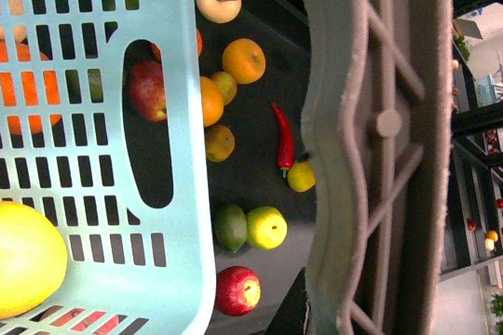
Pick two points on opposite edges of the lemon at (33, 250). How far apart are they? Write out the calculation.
True size ≈ 5.8 cm
Edge pixels: (33, 208), (33, 307)
Apparent size = 307 - 208 = 99 px
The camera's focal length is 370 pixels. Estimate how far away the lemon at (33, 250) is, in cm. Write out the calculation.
Depth = focal length · true size / apparent size = 370 · 5.8 / 99 = 21.7 cm
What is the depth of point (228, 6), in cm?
64.8
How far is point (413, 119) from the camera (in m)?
0.067
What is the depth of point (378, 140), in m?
0.065
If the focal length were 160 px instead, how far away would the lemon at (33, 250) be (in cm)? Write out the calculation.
Depth = focal length · true size / apparent size = 160 · 5.8 / 99 = 9.4 cm
